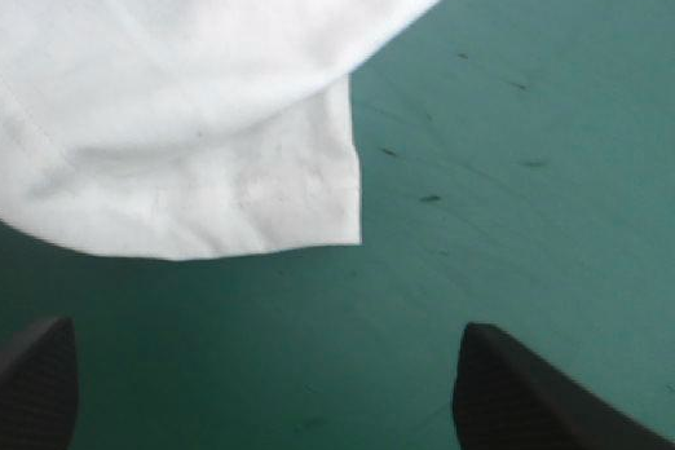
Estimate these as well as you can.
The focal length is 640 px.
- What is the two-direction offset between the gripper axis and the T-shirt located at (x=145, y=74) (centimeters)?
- left 3.2 centimeters, then up 4.4 centimeters
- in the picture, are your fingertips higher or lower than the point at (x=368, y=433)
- higher
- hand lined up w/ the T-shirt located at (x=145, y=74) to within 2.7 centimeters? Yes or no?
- no
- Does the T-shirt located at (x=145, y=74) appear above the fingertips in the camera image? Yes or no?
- yes
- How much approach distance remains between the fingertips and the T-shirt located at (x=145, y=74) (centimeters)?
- 6.7 centimeters
